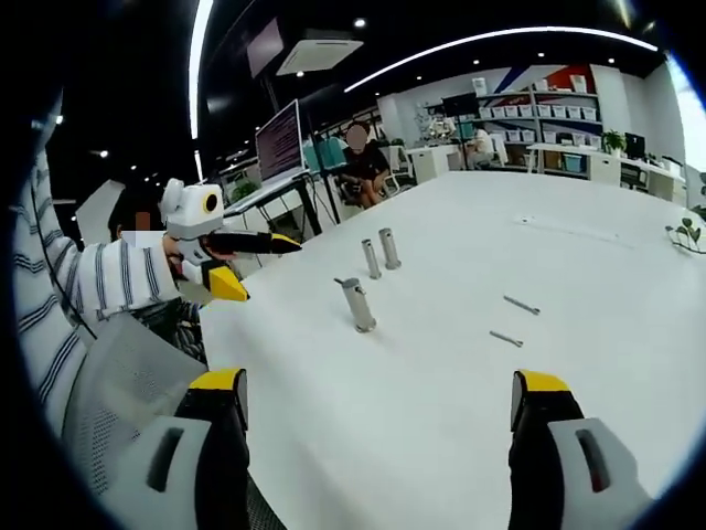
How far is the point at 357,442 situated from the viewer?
153 mm

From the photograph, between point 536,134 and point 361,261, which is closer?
point 361,261

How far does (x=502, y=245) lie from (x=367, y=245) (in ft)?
0.76

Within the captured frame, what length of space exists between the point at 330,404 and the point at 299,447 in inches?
2.11

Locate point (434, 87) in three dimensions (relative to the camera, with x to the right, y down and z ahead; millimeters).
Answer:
(1655, -4526, 4345)

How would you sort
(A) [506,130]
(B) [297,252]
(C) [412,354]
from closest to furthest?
1. (C) [412,354]
2. (B) [297,252]
3. (A) [506,130]

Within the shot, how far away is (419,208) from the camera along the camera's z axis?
0.63 m

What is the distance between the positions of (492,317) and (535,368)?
82 mm

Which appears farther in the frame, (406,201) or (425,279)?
(406,201)

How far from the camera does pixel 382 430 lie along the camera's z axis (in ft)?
0.52

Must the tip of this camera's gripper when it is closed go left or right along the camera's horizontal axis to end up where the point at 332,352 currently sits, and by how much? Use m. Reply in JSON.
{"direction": "left", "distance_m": 0.044}

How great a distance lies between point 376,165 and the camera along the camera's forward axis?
2.17 m

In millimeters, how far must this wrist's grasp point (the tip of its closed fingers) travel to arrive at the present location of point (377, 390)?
86

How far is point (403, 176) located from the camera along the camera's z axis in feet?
11.32

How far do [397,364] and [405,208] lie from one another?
20.63 inches

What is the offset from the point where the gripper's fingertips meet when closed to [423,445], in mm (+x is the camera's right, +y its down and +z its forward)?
(38, 73, 12)

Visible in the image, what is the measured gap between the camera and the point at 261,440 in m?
0.16

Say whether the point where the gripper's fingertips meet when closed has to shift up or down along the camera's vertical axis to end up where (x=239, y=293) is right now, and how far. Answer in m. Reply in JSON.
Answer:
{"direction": "up", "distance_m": 0.041}

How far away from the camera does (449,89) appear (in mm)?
4151

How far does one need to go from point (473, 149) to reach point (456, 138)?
38.5 centimetres

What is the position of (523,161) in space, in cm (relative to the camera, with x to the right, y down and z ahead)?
(335.6, -232.0, 381.5)

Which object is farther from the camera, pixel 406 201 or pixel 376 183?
pixel 376 183

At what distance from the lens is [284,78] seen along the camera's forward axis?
9.251ft

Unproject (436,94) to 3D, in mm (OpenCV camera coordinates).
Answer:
(1705, -4349, 4421)

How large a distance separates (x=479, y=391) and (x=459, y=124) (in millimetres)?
4021

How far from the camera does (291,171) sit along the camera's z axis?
0.67 m

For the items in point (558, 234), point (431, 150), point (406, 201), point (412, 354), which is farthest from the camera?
point (431, 150)
